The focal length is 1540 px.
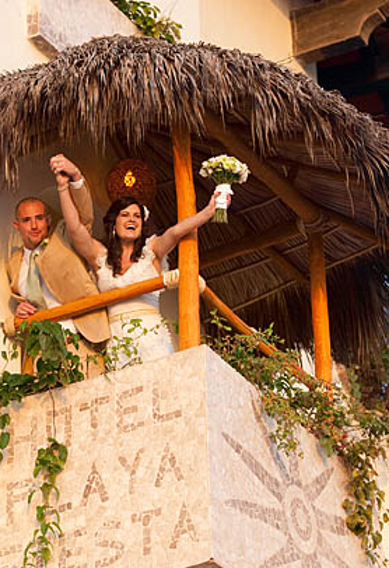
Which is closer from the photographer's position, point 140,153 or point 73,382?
point 73,382

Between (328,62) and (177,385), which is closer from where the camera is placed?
(177,385)

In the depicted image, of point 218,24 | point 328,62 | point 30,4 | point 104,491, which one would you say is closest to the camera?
point 104,491

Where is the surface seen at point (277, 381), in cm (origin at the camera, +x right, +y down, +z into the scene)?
(39, 46, 726)

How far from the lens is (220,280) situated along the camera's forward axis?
361 inches

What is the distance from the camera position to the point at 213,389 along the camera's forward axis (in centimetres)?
664

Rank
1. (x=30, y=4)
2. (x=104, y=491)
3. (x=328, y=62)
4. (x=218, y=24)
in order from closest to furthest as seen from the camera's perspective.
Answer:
(x=104, y=491)
(x=30, y=4)
(x=218, y=24)
(x=328, y=62)

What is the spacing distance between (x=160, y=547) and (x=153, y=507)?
0.18 meters

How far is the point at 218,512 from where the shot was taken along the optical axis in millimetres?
6398

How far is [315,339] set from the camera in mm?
8365

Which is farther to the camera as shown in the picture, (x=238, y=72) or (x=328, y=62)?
(x=328, y=62)

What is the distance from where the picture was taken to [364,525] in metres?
7.74

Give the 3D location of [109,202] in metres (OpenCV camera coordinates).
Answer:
(-0.45, -0.43, 8.18)

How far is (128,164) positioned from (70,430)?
1.59m

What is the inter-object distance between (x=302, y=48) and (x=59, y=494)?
5647mm

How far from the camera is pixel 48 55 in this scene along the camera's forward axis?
8.04m

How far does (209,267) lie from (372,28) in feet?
10.3

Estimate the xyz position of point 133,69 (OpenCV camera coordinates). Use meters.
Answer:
(-0.27, -0.96, 6.90)

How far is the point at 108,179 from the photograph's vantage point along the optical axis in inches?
308

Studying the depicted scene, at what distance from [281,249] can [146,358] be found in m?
2.02

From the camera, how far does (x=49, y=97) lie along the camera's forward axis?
6.98m

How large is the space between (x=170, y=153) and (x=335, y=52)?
11.3 feet

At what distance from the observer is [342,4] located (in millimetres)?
11335
